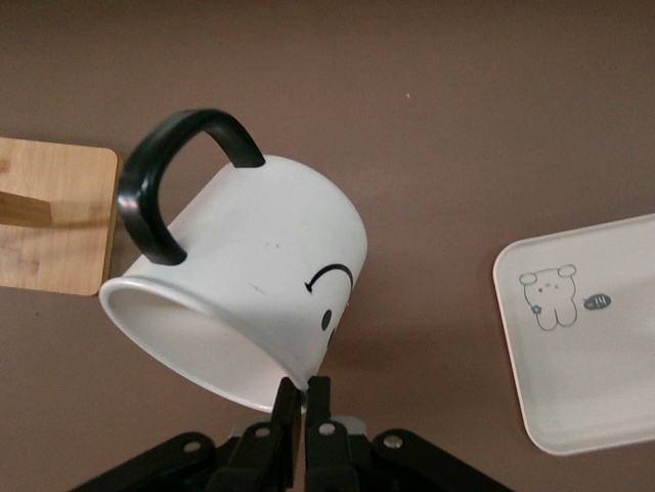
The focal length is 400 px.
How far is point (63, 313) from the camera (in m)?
0.427
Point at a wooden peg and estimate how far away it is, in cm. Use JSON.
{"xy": [18, 210], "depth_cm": 38.1}
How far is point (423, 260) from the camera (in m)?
0.415
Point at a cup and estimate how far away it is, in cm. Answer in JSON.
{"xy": [235, 292], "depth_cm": 13.4}
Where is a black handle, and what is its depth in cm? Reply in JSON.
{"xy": [146, 164], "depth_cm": 11.5}
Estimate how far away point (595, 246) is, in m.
0.407
